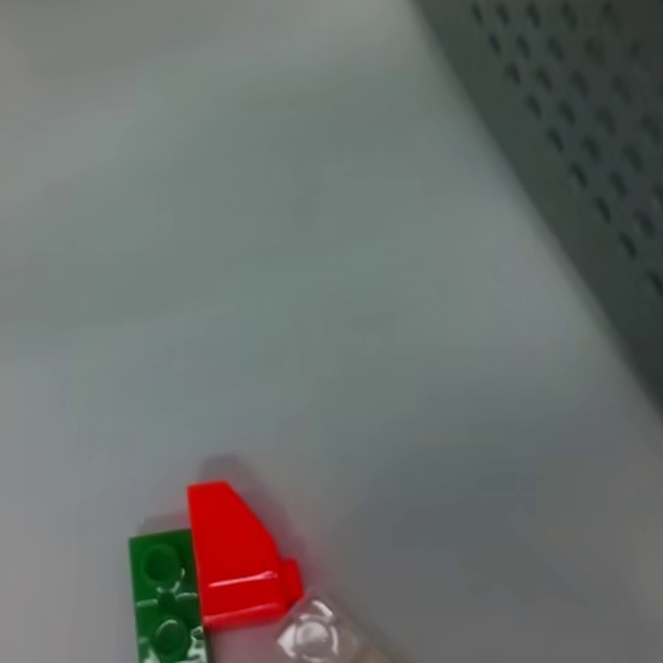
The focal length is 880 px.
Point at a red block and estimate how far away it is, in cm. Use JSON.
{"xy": [247, 586], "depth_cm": 19.6}
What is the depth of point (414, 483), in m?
0.22
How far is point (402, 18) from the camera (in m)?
0.27
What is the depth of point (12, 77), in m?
0.28
